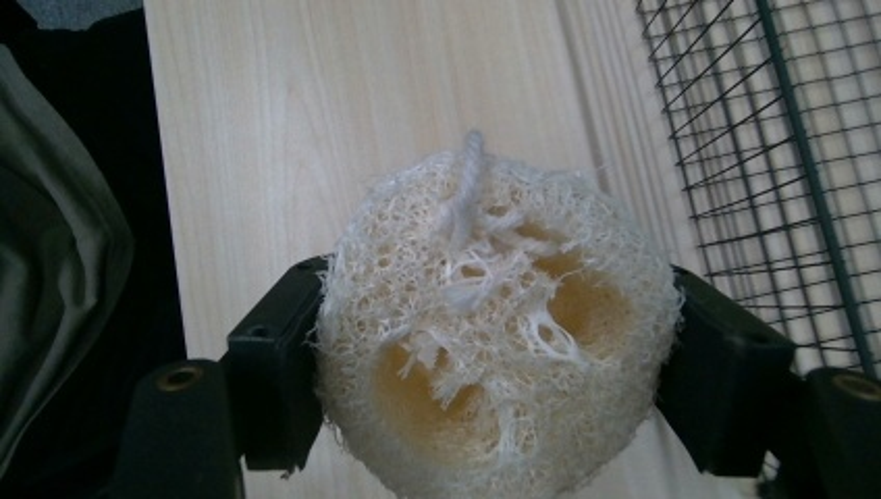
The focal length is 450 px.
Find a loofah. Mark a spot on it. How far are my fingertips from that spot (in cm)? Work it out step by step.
Where the fingertips would meet: at (475, 275), depth ≈ 11.2 cm
Loofah: at (499, 308), depth ≈ 6.1 cm
Ahead = object depth − fingertip depth = 6.1 − 11.2 = -5.1 cm
Right of the fingertips ≈ -0.1 cm
Down from the fingertips ≈ 0.1 cm
Total distance = √(ahead² + right² + down²) = √((-5.1)² + (-0.1)² + 0.1²) = 5.1 cm
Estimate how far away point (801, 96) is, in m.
0.213
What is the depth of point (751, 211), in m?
0.209
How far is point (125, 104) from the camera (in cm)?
33.7
